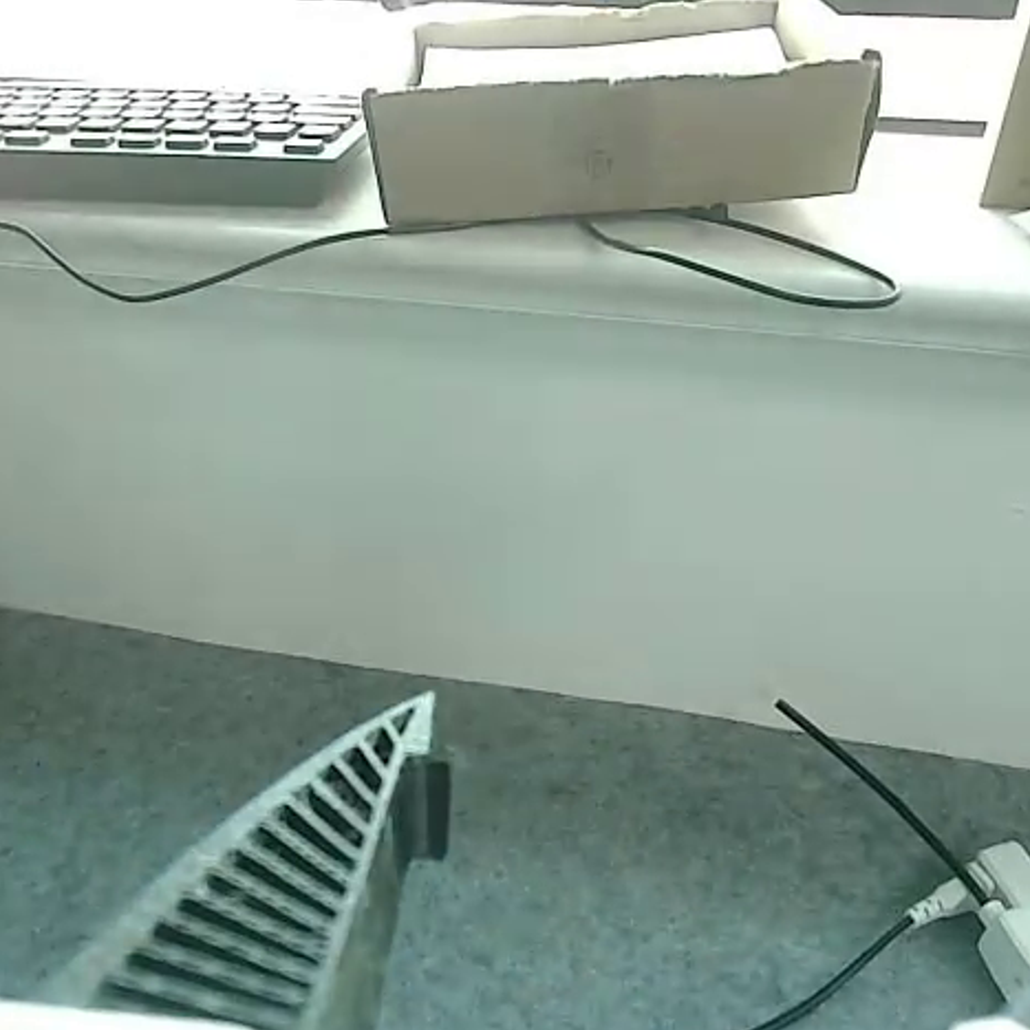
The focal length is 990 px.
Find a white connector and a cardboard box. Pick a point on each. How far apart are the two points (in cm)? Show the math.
White connector: pixel (1015, 927), depth: about 41.1 cm
Cardboard box: pixel (618, 131), depth: about 36.7 cm
Offset in the image plane: about 35.3 cm
Depth offset = 41.1 - 36.7 = 4.4 cm
Distance = sqrt(offset in the image plane^2 + depth offset^2) = sqrt(35.3^2 + 4.4^2) = 35.6 cm
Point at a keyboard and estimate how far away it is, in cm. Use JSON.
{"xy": [91, 111], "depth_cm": 44.1}
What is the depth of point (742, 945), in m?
0.44
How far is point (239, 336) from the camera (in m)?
0.46
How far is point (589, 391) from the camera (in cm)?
43.3
